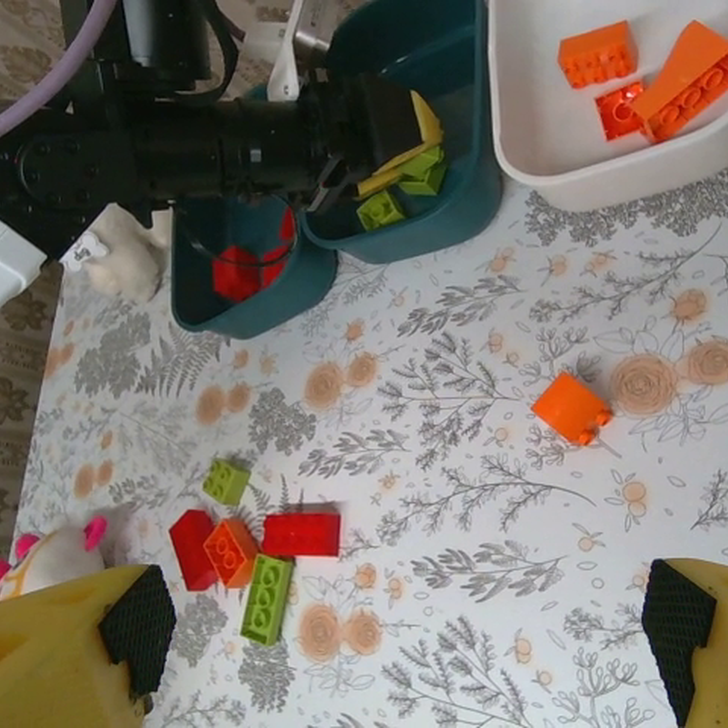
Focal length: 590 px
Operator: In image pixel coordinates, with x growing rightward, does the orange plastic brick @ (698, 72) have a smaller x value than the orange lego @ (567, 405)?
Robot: no
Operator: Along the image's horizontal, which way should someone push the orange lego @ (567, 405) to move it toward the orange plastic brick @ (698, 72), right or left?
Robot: right
